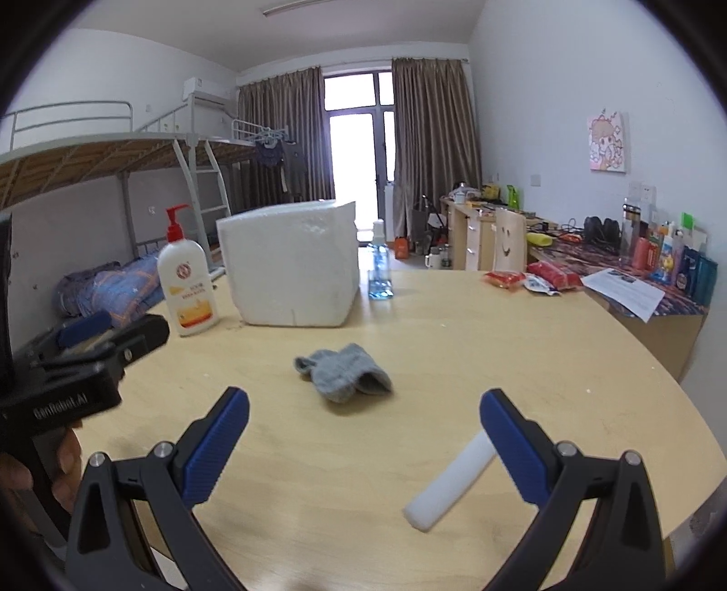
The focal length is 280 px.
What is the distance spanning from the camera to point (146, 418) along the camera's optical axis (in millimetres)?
214

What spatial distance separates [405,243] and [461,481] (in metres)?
3.236

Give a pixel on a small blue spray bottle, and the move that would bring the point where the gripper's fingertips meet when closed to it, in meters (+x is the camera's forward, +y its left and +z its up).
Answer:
[379,268], offset (0.315, -0.025, 0.102)

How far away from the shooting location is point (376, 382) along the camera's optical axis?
0.856 feet

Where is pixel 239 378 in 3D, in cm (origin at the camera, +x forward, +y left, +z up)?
(28.6, 14.0, -7.7)

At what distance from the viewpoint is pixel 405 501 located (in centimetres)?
15.6

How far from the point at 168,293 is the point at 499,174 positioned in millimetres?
3008

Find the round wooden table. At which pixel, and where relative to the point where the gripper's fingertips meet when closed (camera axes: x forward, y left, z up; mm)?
(500, 345), offset (189, -170, -8)

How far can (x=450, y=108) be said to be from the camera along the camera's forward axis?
2.768m

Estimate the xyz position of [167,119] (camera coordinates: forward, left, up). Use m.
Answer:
(1.943, 2.169, 2.106)

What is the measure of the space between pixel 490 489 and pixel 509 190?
2547 millimetres

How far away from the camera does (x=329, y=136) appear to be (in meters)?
3.238

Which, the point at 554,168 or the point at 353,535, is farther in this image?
the point at 554,168

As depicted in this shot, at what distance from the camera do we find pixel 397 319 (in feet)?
1.295

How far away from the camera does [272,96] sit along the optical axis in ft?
9.669

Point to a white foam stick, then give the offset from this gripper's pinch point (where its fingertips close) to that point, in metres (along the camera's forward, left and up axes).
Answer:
(449, 482), offset (0.029, -0.058, -0.081)

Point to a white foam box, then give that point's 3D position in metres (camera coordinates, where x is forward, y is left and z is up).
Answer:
[291, 263], at (0.345, 0.093, 0.059)

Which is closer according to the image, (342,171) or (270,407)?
(270,407)

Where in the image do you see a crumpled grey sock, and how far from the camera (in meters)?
(343,377), 0.233 meters

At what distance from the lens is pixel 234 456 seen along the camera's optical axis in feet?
0.623

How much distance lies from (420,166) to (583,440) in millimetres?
3592

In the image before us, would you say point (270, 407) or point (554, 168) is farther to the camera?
point (554, 168)
